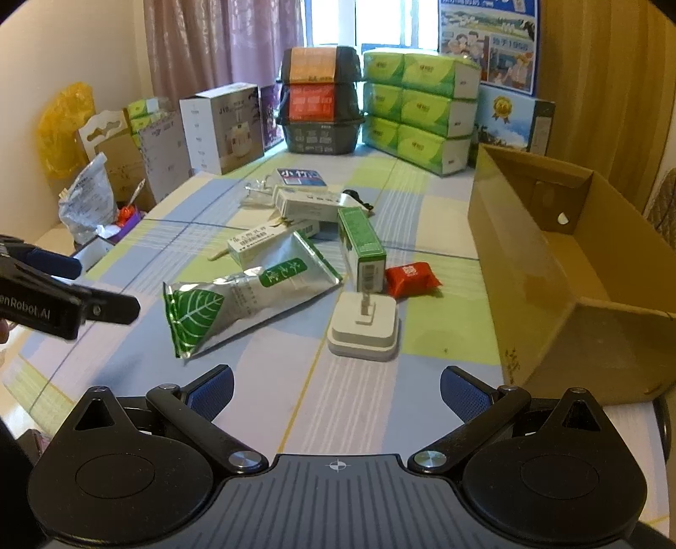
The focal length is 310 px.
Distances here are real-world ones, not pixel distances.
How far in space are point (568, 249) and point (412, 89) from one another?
42.5cm

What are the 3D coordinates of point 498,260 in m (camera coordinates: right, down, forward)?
(0.174, -0.034, 0.310)

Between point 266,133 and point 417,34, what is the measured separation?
4.832ft

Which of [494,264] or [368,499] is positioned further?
[494,264]

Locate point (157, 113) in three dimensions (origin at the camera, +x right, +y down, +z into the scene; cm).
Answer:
(-85.0, -84.6, 114.5)

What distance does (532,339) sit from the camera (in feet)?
0.690

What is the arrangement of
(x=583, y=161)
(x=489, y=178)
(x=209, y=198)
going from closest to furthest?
(x=489, y=178) → (x=209, y=198) → (x=583, y=161)

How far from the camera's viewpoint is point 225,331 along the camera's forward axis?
298 millimetres

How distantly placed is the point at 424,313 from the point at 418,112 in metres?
0.454

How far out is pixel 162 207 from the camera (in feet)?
1.769

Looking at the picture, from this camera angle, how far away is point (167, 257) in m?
0.418

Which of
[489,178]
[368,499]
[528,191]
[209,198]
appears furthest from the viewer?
[209,198]

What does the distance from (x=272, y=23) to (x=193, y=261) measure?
1.489m

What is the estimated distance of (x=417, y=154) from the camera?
0.610m

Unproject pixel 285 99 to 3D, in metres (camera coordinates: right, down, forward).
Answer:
(-0.117, -0.436, 0.614)

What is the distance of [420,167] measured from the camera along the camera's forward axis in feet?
2.065

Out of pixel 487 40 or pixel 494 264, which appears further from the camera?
pixel 487 40

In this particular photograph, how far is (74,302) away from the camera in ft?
0.381

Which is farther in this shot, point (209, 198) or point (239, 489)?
point (209, 198)

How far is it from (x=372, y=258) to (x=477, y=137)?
0.488 m

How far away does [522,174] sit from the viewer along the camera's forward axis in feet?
1.298

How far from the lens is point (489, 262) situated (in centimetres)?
34.5

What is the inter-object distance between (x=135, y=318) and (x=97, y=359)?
0.614 ft
